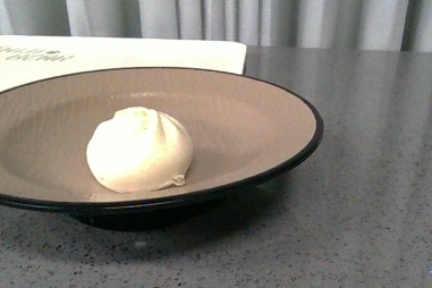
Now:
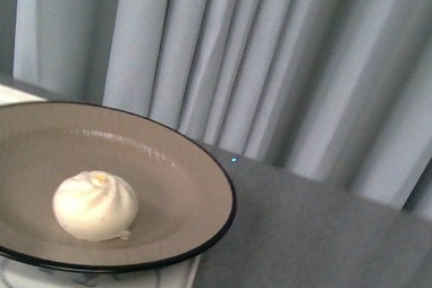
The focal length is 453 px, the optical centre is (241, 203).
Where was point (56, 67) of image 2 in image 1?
[101, 19]
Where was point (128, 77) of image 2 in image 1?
[157, 6]
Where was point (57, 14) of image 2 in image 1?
out of view
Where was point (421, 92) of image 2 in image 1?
out of view
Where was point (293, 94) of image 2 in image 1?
out of view
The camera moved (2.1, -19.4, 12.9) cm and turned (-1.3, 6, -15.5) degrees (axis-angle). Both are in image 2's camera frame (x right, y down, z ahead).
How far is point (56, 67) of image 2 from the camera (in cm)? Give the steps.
Match in image 1: (101, 19)
Lens distortion: small
Corrected for the turn = (101, 19) rotated by (1.3, -6, 15.5) degrees = (105, -38)
Parallax in y = -38 - 67 = -105 px
Pixels from centre = -38 - 203 = -241 px
Depth = (focal length · move down - pixels from centre · move ahead) / parallax = (453 · (-19.4) - (-241) · 12.9) / (-105) = (-8788.2 - (-3108.9)) / (-105) = -5679.3 / (-105) = 54.1 cm
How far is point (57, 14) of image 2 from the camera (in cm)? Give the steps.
Match in image 1: out of view, so can't triangulate
Depth by eye ≈ 50.1 cm
